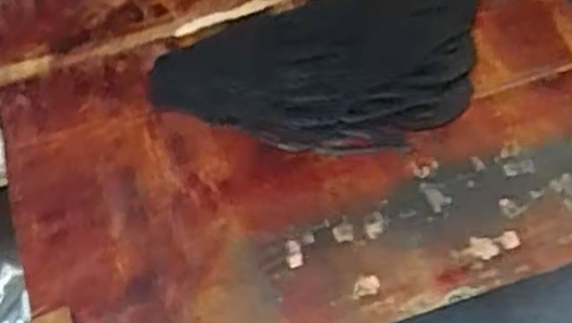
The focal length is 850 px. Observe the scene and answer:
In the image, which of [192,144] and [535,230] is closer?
[535,230]

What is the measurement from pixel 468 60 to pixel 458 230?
0.140 meters

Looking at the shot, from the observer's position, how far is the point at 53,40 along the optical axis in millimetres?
759

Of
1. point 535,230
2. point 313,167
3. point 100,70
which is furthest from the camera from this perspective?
point 100,70

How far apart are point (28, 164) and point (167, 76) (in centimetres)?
13.0

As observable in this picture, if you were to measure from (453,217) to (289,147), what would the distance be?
132mm

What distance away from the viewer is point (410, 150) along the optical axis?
0.620 metres

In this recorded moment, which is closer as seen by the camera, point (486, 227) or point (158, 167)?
point (486, 227)

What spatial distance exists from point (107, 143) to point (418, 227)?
9.75 inches

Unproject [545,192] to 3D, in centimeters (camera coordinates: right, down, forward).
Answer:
(18.0, 2.1, 58.9)

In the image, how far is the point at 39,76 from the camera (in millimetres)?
719

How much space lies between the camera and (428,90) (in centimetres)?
63.1

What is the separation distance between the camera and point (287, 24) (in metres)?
0.688

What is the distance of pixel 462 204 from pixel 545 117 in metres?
0.107

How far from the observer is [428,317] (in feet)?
1.760

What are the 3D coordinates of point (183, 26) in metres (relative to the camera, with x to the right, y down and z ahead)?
(-0.087, -0.115, 0.735)

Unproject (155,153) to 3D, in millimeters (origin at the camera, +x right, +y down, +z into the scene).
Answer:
(-100, -6, 654)

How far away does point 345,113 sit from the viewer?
24.77 inches

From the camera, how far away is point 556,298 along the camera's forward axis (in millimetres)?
522

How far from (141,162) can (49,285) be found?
11.8 cm

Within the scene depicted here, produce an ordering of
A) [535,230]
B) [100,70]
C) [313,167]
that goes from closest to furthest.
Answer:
[535,230]
[313,167]
[100,70]

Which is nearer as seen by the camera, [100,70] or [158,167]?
[158,167]

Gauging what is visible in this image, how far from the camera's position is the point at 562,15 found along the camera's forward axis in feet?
2.154
